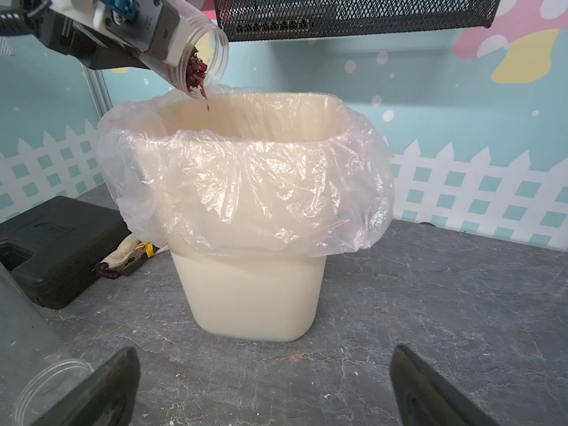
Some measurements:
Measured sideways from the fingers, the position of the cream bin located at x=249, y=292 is 0.020 m left.
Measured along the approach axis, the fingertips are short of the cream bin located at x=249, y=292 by 0.159 m.
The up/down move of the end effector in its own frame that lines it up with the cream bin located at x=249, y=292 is 0.105 m down.
